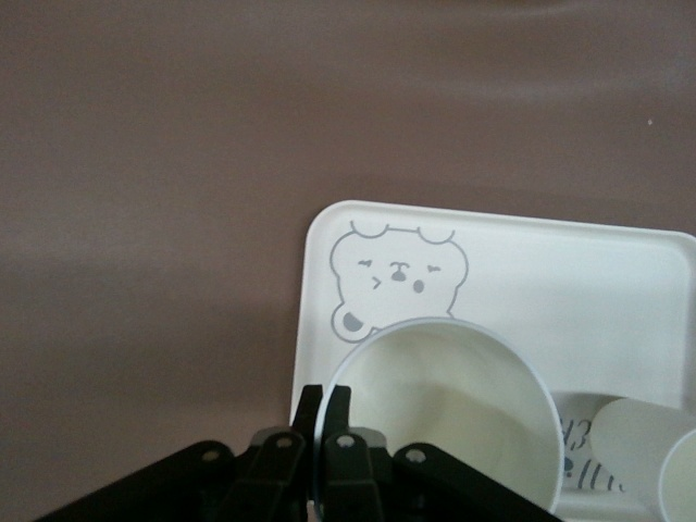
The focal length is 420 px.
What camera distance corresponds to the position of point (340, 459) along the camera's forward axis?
0.110 m

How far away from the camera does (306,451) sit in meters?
0.122

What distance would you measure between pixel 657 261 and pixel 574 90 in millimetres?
146

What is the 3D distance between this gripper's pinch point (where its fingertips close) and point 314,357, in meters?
0.142

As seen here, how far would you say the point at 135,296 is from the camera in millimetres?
306

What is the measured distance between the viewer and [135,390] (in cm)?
30.4

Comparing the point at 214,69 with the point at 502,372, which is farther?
the point at 214,69

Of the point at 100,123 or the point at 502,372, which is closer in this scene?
the point at 502,372

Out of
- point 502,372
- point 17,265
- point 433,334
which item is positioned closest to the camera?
point 502,372

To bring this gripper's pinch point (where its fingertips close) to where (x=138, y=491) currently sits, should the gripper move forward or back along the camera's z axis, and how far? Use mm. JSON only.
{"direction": "back", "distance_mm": 68}

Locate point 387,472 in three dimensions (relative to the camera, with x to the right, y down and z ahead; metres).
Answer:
(0.010, 0.055, 0.111)

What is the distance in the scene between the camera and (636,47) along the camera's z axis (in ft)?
1.068

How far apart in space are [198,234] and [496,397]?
233 mm

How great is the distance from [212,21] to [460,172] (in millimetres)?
217

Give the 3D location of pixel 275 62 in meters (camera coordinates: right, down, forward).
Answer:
(-0.057, -0.152, 0.313)

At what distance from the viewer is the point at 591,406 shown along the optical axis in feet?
1.036

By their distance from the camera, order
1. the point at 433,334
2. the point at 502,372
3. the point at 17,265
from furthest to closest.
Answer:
the point at 17,265 > the point at 433,334 > the point at 502,372

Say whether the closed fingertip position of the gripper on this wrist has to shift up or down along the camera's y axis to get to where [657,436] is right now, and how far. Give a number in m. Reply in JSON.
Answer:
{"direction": "down", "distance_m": 0.041}

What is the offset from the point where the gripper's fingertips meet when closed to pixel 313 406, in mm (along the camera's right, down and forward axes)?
(-3, -14, -20)

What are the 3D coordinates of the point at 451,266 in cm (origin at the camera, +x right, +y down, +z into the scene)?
(7.4, 0.1, 31.1)

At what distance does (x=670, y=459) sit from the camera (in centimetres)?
24.2

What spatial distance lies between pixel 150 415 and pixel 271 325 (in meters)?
0.109

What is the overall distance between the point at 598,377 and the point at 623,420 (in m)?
0.036

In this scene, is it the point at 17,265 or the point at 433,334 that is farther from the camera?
the point at 17,265

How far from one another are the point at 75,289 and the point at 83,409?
0.087 meters

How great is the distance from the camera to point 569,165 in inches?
12.64

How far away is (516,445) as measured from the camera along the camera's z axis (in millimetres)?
157
